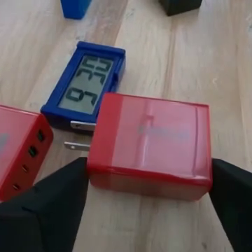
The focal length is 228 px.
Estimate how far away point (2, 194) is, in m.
0.097
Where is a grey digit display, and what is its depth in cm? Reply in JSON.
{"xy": [86, 83], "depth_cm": 14.2}
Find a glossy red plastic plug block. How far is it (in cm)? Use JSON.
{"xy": [152, 143], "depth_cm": 10.0}
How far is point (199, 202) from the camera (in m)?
0.116
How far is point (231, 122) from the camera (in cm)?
14.1
